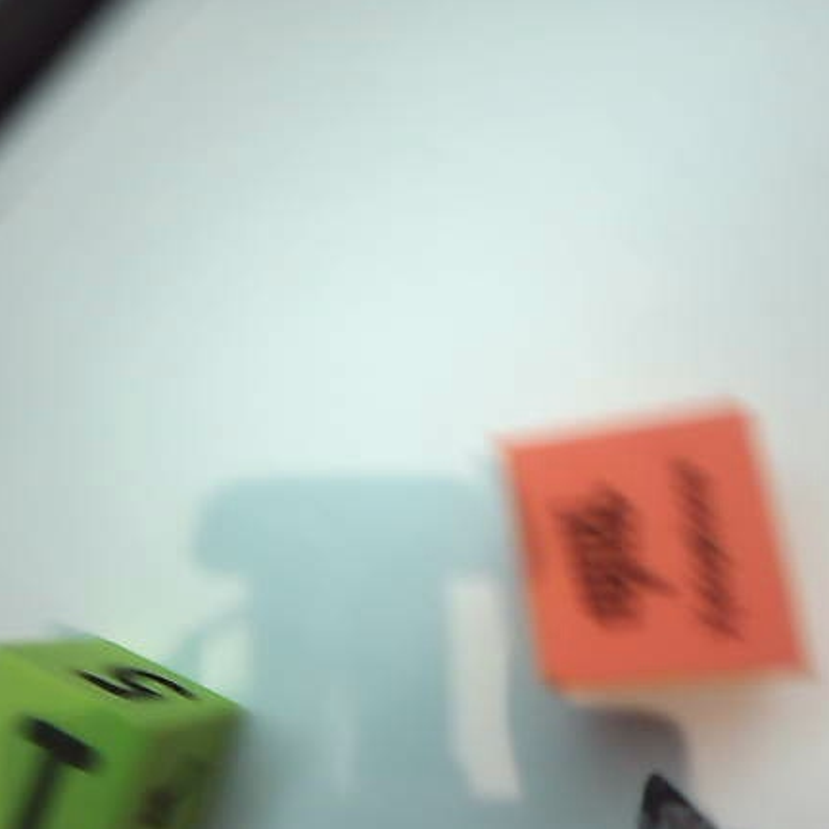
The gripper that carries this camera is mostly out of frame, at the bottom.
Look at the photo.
1. How far forward along the tool axis does the orange block sit relative to the gripper's fingertips?
a: 0.08m
b: 0.13m
a
2. How far do I shift left or right to line up with the orange block?
a: left: 0.06m
b: right: 0.06m
b
